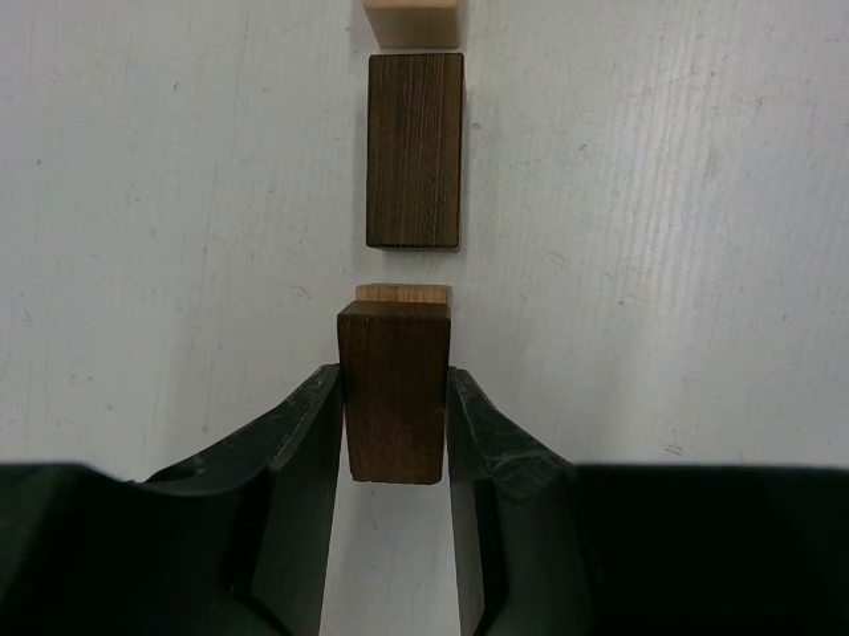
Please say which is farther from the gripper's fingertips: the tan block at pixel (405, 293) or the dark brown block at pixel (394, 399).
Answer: The tan block.
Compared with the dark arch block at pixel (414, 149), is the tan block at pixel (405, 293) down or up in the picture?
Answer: Down.
